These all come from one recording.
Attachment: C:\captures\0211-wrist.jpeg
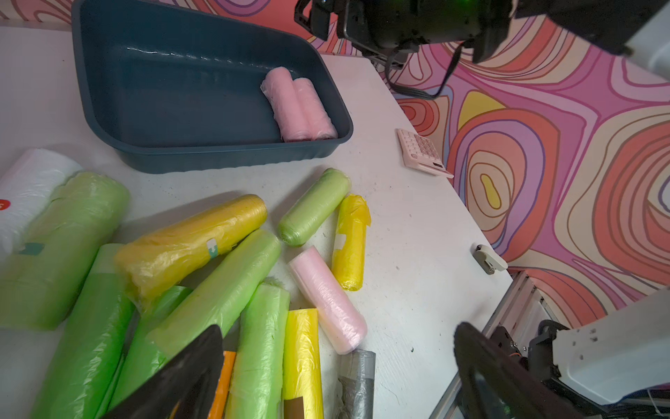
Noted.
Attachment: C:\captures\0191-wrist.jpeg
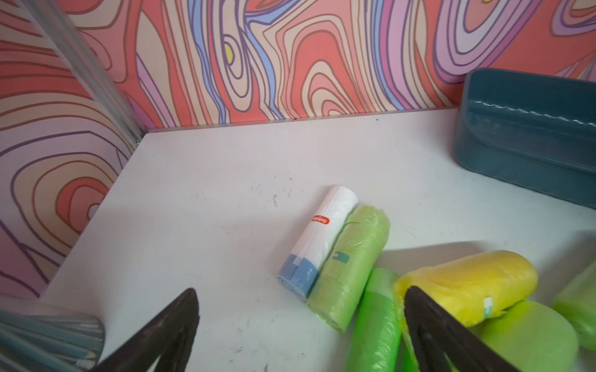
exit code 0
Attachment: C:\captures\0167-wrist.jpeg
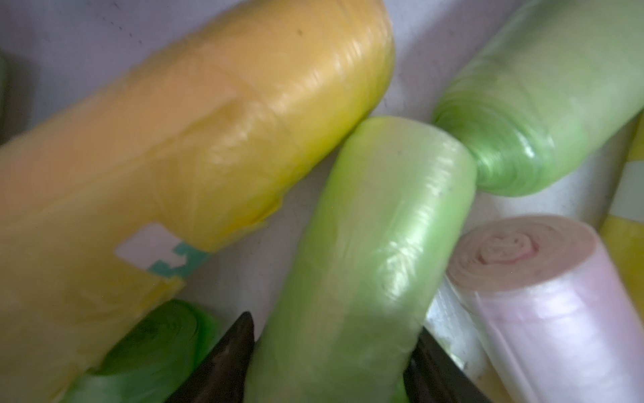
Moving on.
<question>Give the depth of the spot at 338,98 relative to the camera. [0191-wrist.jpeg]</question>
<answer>~489 mm</answer>
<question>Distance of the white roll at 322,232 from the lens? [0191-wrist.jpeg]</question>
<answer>~259 mm</answer>
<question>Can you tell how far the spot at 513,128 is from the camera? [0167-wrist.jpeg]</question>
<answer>~66 mm</answer>
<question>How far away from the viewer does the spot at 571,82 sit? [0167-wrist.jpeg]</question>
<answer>~65 mm</answer>
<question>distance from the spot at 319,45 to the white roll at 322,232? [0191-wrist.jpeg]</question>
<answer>~348 mm</answer>
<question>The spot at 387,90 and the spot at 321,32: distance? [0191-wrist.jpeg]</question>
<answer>~194 mm</answer>
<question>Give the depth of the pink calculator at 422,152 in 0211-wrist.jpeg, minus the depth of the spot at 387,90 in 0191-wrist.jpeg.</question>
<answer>102 mm</answer>
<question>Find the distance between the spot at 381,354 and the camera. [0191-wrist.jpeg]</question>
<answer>~185 mm</answer>
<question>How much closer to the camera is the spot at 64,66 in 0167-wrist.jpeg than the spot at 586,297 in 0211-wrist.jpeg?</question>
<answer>431 mm</answer>
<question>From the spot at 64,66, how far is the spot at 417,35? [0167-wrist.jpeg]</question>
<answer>~156 mm</answer>
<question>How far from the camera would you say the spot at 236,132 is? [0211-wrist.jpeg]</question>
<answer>~389 mm</answer>
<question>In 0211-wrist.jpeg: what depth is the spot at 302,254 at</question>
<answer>~311 mm</answer>
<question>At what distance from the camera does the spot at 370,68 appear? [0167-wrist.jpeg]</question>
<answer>~69 mm</answer>
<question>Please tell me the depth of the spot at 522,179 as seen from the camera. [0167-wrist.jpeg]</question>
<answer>~72 mm</answer>
